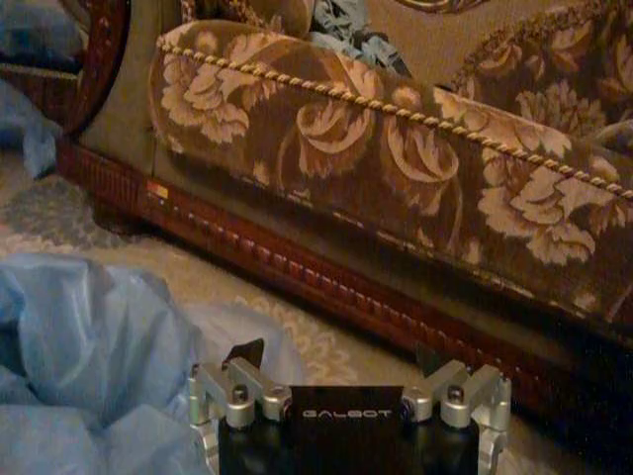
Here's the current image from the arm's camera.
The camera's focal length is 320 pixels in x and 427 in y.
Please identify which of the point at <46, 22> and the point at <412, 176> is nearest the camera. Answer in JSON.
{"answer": "point at <412, 176>"}
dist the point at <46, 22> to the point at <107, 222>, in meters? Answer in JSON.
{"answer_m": 0.674}
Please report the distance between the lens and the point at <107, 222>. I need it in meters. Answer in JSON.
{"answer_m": 0.872}
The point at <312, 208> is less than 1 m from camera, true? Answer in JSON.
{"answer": true}
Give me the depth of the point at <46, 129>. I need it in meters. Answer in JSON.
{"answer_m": 1.014}
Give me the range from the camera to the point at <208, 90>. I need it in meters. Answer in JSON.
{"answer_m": 0.605}
